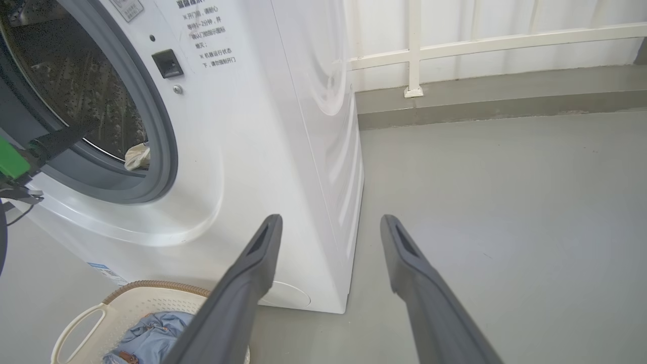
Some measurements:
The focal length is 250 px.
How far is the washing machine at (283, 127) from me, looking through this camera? 8.5 inches.
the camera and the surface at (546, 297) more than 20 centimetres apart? Yep.
